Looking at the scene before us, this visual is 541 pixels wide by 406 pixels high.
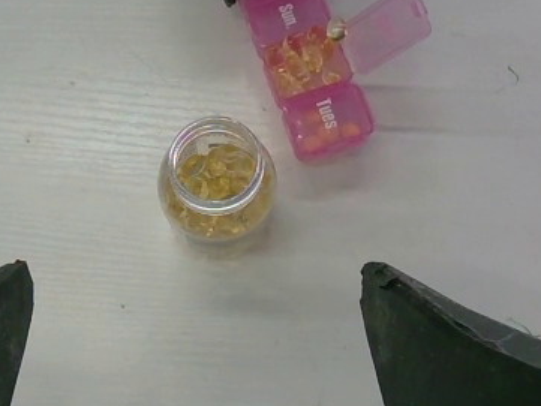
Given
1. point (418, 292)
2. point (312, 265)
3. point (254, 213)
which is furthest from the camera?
point (312, 265)

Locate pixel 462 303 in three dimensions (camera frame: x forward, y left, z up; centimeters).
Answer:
(30.3, -9.5, -5.0)

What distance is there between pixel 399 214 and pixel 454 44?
0.339ft

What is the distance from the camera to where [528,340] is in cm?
10.0

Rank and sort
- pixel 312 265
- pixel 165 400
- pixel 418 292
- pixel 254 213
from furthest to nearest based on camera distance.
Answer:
pixel 312 265 → pixel 165 400 → pixel 254 213 → pixel 418 292

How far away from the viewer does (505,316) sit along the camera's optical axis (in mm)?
303

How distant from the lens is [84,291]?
29.1 cm

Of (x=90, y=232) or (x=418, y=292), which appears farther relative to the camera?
(x=90, y=232)

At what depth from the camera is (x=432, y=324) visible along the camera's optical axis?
0.356 feet

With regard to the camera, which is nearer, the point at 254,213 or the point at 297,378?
the point at 254,213

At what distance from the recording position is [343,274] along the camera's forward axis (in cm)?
30.2

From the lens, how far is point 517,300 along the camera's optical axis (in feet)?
1.00

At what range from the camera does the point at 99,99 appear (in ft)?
1.04

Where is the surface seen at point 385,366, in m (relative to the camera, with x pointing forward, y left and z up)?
(0.135, -0.026, -0.037)

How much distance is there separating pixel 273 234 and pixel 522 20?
18.6 cm

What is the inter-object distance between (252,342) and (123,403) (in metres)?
0.07

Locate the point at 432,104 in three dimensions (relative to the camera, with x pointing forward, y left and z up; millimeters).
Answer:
(327, -86, 53)

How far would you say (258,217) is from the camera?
0.792ft

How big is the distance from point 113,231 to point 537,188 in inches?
8.73

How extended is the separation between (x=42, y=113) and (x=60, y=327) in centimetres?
11.8

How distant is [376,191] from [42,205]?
0.579ft

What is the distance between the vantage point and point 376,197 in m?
0.31
